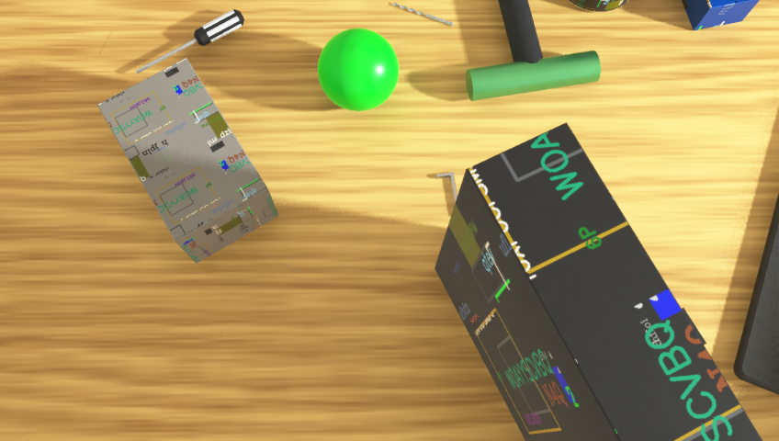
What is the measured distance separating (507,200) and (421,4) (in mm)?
342

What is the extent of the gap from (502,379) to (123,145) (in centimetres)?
32.7

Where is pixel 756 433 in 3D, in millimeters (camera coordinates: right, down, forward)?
(172, 100, 347)

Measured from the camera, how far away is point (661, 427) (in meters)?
0.35

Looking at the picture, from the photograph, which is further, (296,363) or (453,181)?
(453,181)

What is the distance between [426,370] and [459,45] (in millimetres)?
285

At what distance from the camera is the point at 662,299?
0.36 metres

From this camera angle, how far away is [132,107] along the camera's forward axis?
55.8cm

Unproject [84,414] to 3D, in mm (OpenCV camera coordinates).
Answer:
(-228, 146, 555)

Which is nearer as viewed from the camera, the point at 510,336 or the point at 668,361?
the point at 668,361

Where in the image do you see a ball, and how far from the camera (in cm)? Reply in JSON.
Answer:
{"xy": [358, 69], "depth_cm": 57.5}

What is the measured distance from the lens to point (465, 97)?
2.097 feet

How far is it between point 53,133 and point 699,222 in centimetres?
54.2

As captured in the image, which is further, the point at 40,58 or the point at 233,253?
the point at 40,58

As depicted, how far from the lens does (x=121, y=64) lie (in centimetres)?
64.3

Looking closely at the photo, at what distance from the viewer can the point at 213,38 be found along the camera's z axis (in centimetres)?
64.2

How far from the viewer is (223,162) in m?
0.55

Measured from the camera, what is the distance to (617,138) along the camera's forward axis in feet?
2.07
